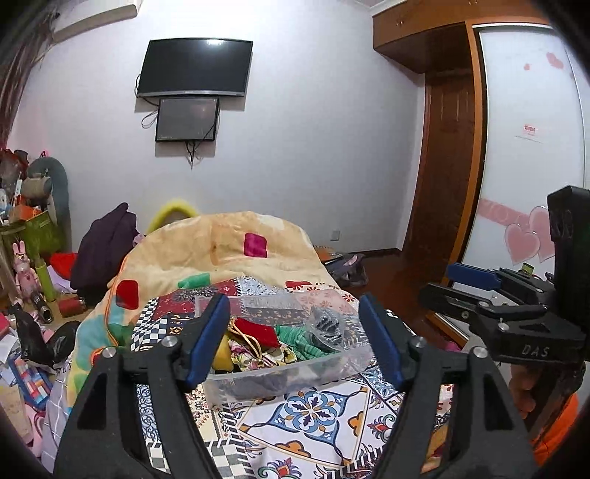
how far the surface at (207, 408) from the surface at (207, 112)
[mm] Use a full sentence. The distance from the surface at (207, 408) to the surface at (207, 112) is 1453 mm.
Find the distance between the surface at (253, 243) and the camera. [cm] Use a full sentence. The surface at (253, 243) lies at roughly 78.1 cm from the camera.
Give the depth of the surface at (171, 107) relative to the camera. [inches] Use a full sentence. The surface at (171, 107) sits 42.2 in from the camera.
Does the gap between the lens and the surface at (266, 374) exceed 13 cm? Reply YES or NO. YES
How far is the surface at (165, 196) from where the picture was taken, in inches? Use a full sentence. From the viewpoint of this photo, the surface at (165, 196) is 52.4 in away.
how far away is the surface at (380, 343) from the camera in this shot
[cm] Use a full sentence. Looking through the camera, the surface at (380, 343) is about 8.8 cm away.
